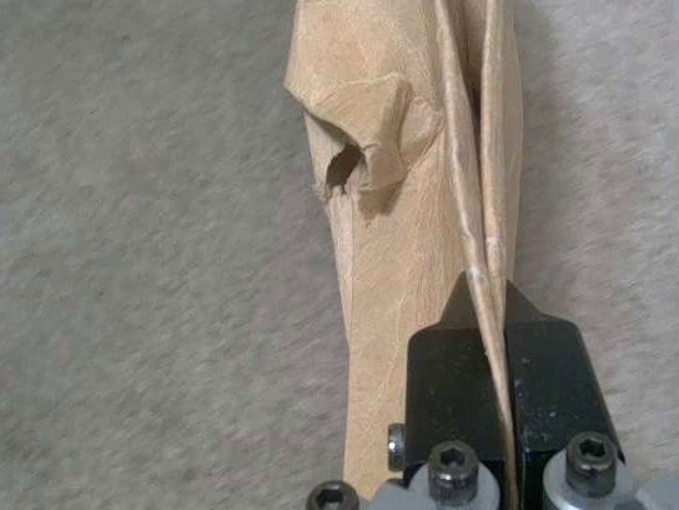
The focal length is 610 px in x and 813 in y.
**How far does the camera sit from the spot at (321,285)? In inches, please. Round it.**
Approx. 7 in

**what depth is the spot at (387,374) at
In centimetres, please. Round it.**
Approx. 15 cm

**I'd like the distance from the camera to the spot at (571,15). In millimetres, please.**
Approx. 201 mm

